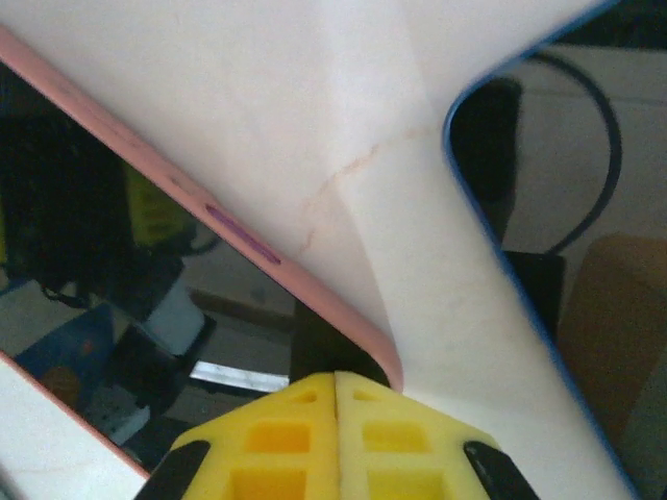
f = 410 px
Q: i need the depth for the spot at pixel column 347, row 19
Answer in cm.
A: 7.6 centimeters.
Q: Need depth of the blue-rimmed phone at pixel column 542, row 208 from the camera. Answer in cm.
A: 6.9 centimeters.
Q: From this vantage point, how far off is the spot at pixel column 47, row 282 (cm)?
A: 9.7 centimeters.
